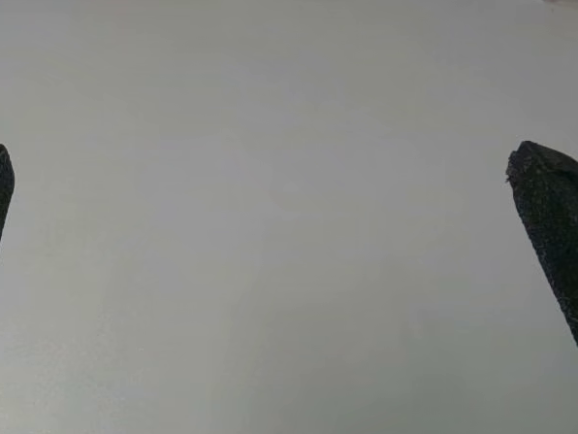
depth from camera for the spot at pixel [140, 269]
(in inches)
10.2 in or so.
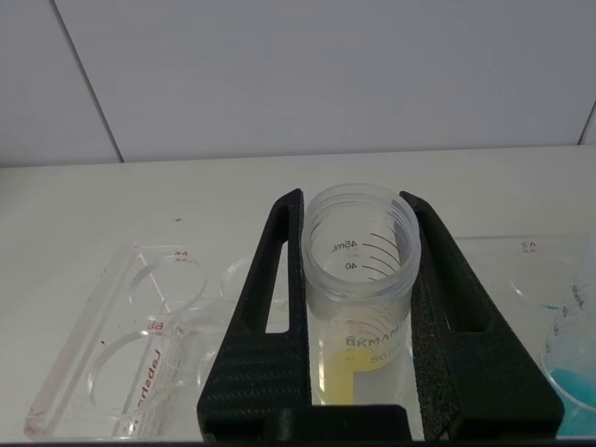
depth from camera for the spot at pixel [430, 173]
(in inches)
12.9 in or so.
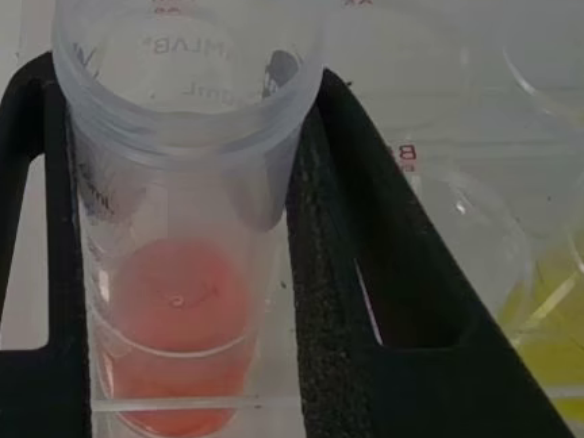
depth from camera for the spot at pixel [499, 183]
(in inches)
9.3 in or so.
